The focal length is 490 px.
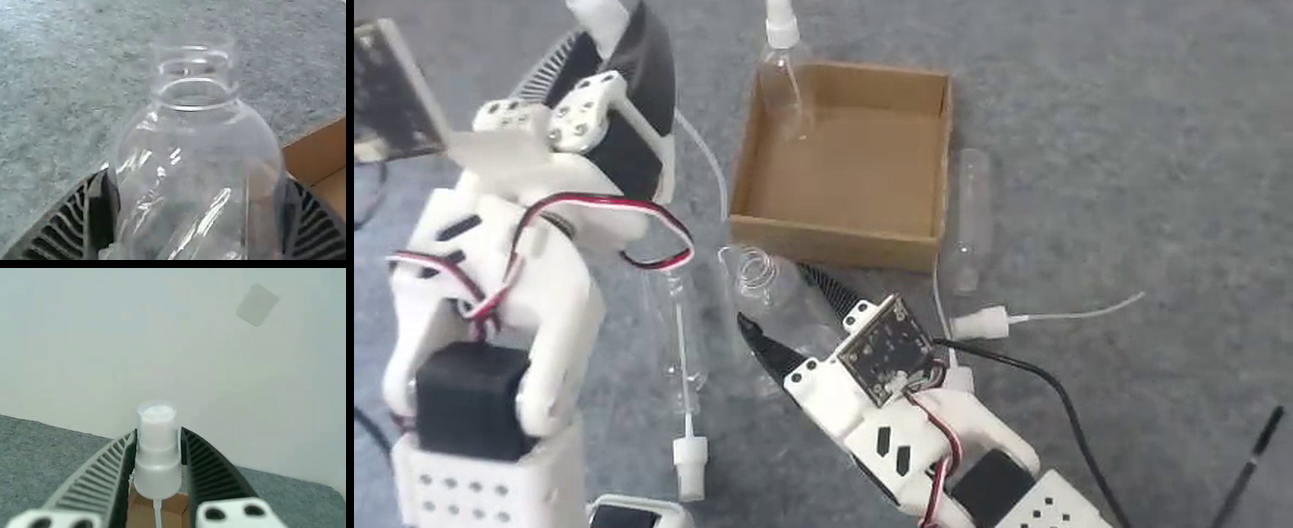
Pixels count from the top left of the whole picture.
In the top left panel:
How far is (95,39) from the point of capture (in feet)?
1.49

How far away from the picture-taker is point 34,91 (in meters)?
0.40

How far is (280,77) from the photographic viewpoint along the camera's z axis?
453 millimetres

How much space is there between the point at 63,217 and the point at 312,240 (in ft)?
0.18

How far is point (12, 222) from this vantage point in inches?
12.07

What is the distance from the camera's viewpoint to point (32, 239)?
104 mm

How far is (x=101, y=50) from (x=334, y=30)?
10.01 inches

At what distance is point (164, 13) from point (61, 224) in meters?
0.42

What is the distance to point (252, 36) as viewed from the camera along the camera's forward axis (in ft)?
1.64

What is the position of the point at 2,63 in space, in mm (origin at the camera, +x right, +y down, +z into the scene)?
(-141, -56, 422)

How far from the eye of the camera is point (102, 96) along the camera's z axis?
0.40 metres

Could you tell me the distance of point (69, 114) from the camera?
380mm

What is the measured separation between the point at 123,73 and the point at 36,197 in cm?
13.7

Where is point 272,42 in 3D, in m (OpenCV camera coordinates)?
(0.102, -0.090, 0.495)

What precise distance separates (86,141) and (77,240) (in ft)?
0.84

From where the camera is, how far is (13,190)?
1.065 feet

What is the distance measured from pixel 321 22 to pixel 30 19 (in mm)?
304

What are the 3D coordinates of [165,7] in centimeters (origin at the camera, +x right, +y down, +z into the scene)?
(-0.8, -13.0, 51.7)
